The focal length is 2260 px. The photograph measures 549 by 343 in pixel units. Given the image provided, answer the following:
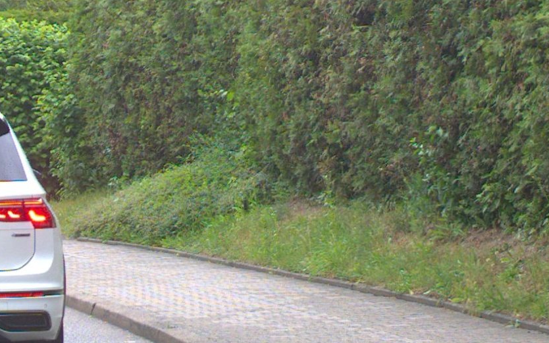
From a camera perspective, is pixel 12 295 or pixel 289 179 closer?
pixel 12 295

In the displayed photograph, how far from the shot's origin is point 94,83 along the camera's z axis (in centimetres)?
3256

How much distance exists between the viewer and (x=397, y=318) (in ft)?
52.0

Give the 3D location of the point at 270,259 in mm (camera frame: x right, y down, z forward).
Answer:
(-32, 829, 21468)

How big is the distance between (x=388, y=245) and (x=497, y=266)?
2713 millimetres

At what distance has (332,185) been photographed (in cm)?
2272

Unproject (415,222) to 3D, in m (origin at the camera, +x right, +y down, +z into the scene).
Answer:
(1.21, 0.43, 19.45)

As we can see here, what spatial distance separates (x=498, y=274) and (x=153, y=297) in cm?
315

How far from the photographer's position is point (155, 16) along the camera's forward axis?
2944cm

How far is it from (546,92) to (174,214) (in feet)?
29.8

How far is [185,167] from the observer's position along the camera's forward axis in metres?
26.4

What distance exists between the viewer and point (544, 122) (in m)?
16.3

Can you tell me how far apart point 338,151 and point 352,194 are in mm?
441

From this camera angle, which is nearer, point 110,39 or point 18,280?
point 18,280

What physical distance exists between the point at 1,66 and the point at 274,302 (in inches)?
745

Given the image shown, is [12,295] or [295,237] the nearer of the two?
[12,295]

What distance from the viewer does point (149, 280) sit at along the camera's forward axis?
65.3ft

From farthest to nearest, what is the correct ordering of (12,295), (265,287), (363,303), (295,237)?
(295,237) > (265,287) > (363,303) > (12,295)

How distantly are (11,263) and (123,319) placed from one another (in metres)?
5.43

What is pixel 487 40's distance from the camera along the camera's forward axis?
57.8 feet

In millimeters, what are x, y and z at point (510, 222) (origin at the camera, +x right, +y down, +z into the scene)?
(1870, 398, 18015)

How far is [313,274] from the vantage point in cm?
1983

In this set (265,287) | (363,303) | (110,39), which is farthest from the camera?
(110,39)
